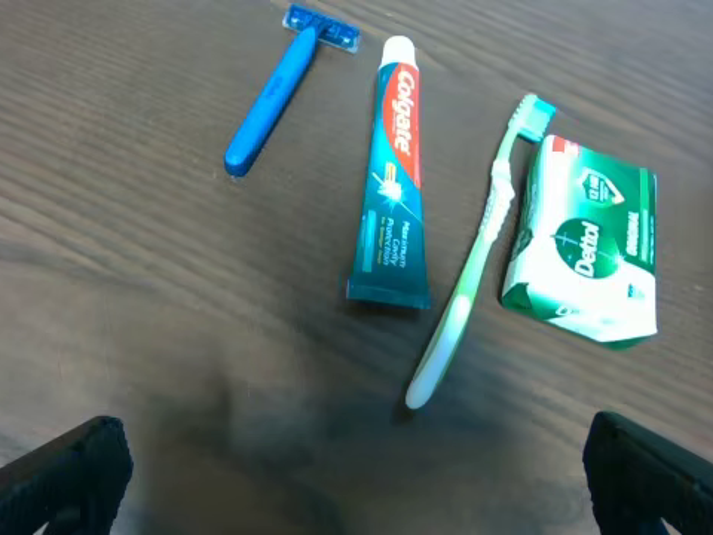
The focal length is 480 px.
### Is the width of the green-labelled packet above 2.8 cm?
yep

